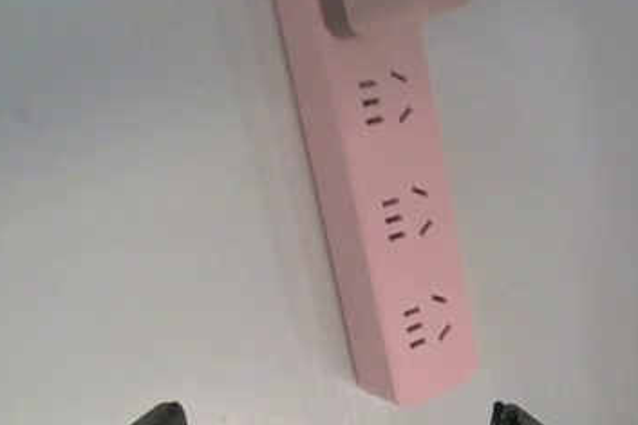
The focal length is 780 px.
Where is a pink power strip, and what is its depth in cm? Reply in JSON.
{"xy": [360, 73], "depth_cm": 27.0}
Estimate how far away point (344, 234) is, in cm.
28.8
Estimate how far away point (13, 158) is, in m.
0.230
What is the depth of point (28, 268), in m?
0.236
